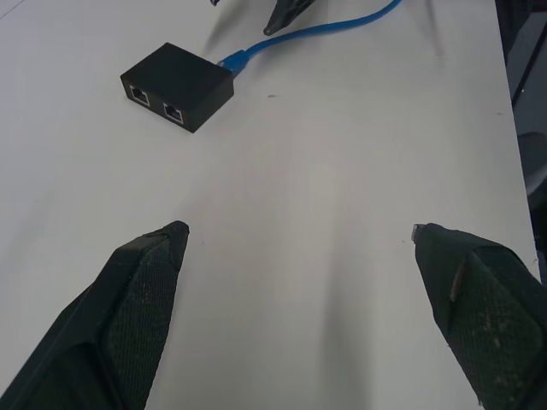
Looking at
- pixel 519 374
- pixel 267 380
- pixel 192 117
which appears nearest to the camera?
pixel 519 374

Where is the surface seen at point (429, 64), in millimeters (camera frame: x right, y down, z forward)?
(124, -113, 266)

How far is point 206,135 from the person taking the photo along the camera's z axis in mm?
217

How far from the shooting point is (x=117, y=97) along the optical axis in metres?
0.227

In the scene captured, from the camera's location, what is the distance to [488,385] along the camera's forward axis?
0.067 metres

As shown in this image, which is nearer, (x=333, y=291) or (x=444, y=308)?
(x=444, y=308)

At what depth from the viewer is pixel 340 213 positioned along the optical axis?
194 mm

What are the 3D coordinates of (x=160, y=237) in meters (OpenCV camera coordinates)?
(-0.029, 0.008, 0.087)

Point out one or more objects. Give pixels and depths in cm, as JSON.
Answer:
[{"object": "box", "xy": [178, 84], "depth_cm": 21.6}]

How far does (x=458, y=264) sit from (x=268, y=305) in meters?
0.106

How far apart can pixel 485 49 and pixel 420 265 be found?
276 millimetres

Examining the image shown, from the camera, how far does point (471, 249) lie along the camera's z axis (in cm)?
7.3

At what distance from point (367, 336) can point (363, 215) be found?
0.218ft

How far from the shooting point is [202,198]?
19.4 cm

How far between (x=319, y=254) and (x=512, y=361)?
0.395ft

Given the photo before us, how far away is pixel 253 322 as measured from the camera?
16.0cm

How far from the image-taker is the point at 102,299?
6.4 cm

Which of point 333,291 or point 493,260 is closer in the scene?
point 493,260
